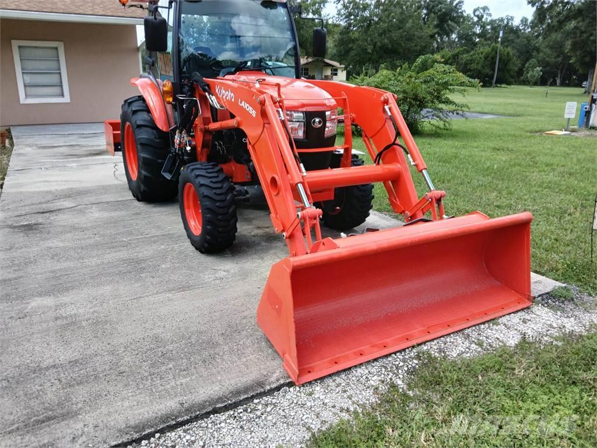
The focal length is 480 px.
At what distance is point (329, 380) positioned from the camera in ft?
9.09

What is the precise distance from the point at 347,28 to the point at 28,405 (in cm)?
5071

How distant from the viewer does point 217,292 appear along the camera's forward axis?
149 inches

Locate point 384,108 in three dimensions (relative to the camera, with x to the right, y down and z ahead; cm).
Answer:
(74, -99, 409)

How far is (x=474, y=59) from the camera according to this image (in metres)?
60.8

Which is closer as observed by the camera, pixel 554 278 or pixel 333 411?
pixel 333 411

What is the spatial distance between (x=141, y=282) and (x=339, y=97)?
2378mm

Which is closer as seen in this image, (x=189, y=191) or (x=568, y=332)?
(x=568, y=332)

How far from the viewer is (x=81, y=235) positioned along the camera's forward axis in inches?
196

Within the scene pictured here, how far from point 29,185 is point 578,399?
7.20 m

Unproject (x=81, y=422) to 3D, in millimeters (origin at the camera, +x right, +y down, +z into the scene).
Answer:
(-1098, 1003, 2408)

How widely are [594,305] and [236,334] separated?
268 cm

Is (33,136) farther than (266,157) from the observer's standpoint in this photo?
Yes

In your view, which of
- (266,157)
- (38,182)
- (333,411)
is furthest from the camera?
(38,182)

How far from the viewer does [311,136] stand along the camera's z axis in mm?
4035

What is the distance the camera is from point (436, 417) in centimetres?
243

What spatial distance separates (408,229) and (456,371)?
933 mm

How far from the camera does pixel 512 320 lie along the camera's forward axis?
338cm

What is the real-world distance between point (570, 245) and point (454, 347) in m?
2.31

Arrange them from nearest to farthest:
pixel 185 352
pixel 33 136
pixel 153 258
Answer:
1. pixel 185 352
2. pixel 153 258
3. pixel 33 136

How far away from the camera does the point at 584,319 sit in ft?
11.1

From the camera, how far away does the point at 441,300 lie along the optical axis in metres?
3.39

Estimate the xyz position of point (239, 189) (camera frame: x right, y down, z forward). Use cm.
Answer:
(-55, -32, 446)
